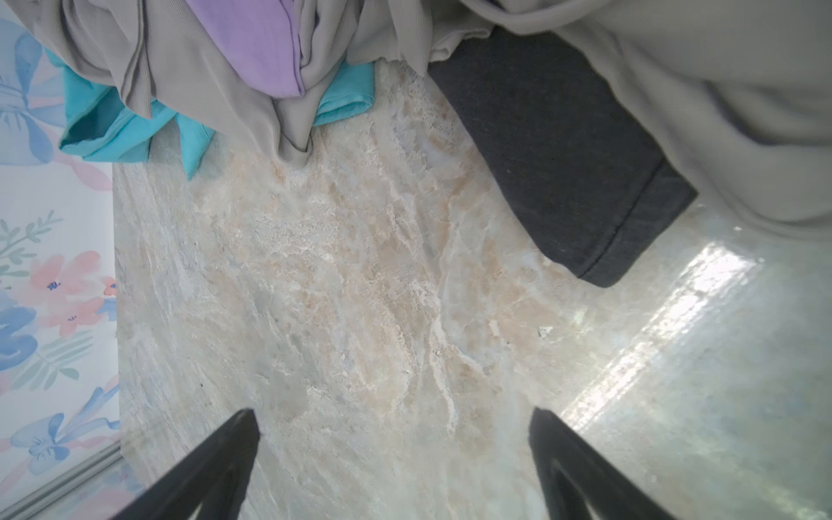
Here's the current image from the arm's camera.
### When listing objects in order starting from the image's right edge, does the drawstring come after or before the gripper?
before

### Would the drawstring be on the left or right hand side of a person facing the camera head-on?
left

### If you guide a person sharing the camera's view toward the cloth at [590, 185] by clock directions, with 12 straight ahead, is it closer to 3 o'clock or 9 o'clock?
3 o'clock

